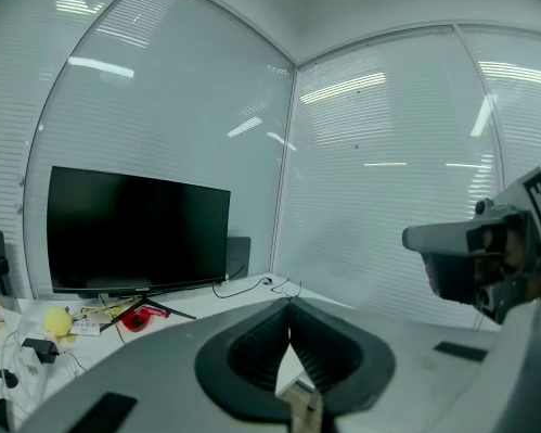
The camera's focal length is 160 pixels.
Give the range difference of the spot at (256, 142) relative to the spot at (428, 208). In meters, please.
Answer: about 0.438 m
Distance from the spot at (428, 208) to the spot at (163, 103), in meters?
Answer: about 1.226 m
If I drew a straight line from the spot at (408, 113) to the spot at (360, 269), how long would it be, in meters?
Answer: about 0.810 m
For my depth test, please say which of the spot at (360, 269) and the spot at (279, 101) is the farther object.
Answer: the spot at (279, 101)
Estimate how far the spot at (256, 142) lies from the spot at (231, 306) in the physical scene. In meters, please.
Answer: about 0.885 m
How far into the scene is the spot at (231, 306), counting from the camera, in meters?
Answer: about 0.631 m
